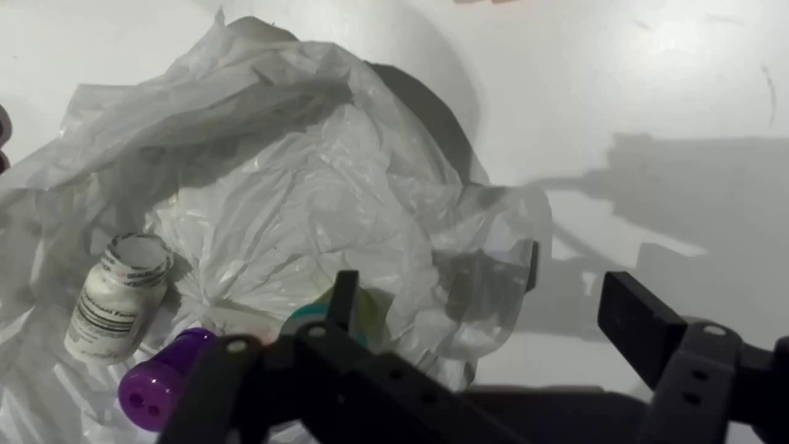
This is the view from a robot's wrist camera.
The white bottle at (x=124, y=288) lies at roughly 27.8 centimetres from the camera.
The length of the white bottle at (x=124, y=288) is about 9.1 centimetres.
